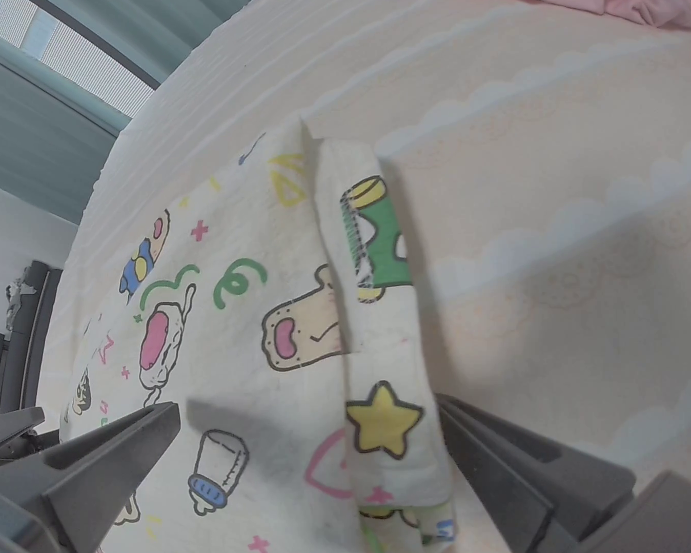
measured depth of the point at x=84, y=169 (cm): 121.0
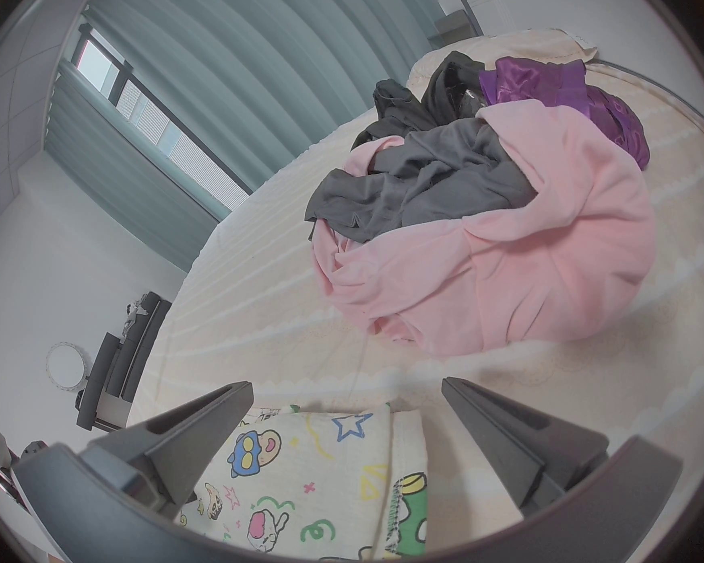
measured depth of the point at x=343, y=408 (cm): 15.6
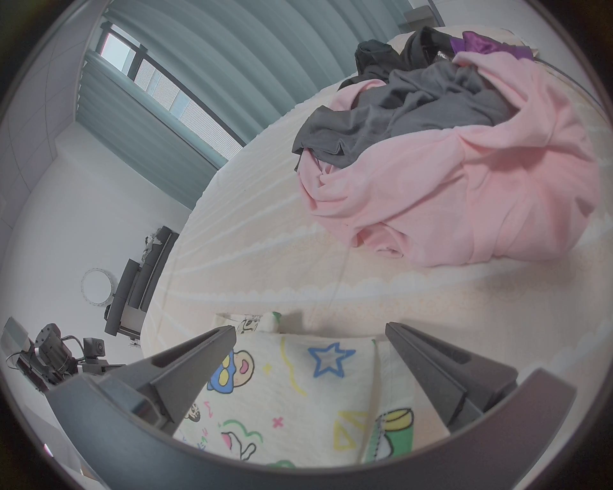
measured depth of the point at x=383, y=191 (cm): 10.1
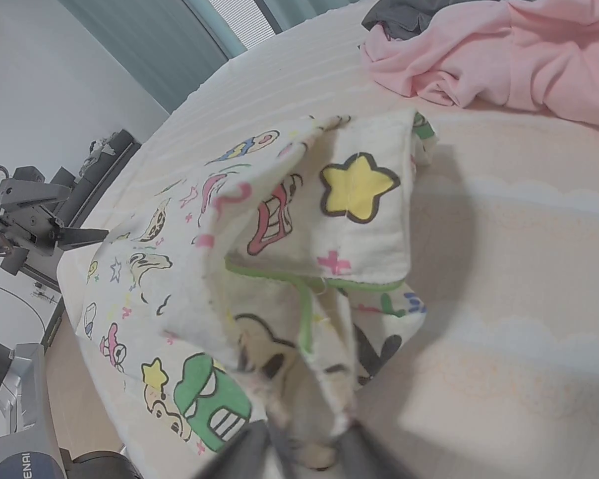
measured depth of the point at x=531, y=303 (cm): 7.9
